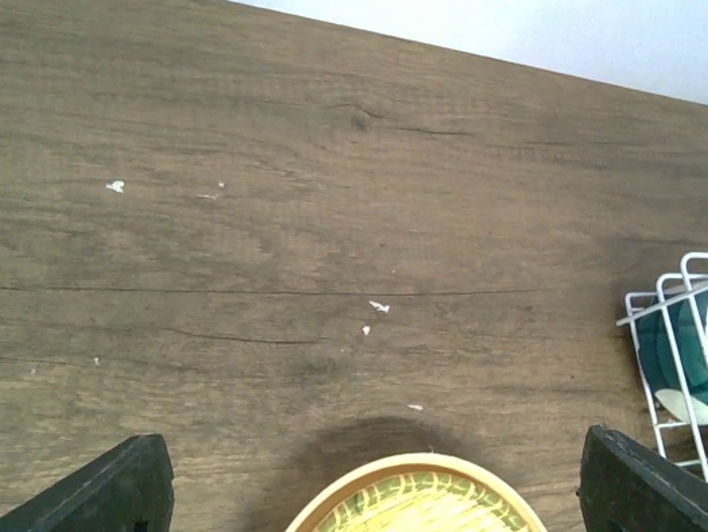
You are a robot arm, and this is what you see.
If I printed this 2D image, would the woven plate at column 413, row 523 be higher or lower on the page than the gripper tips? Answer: lower
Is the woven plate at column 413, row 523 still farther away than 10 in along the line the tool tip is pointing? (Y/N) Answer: N
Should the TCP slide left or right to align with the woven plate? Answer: right
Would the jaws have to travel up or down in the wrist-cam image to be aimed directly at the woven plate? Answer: down
